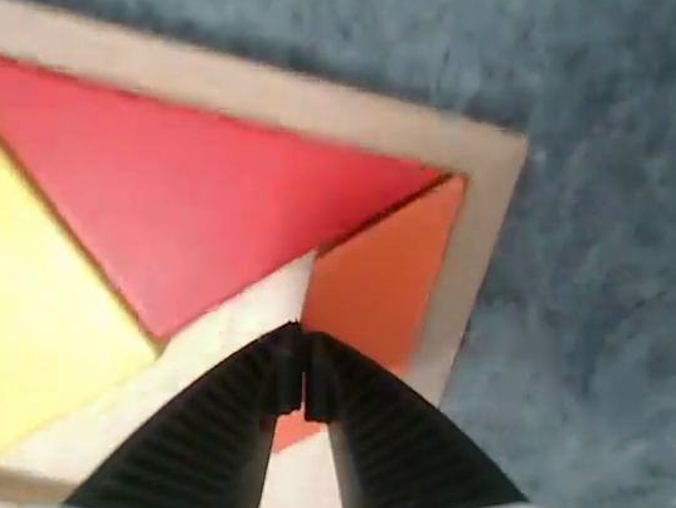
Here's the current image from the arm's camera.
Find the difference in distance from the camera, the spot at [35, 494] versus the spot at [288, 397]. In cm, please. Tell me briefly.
2.7 cm behind.

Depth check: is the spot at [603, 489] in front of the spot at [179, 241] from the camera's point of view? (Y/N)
N

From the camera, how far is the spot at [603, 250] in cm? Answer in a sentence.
It's about 11.9 cm away.

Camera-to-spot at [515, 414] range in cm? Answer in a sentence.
The camera is 13.4 cm from the spot at [515, 414].

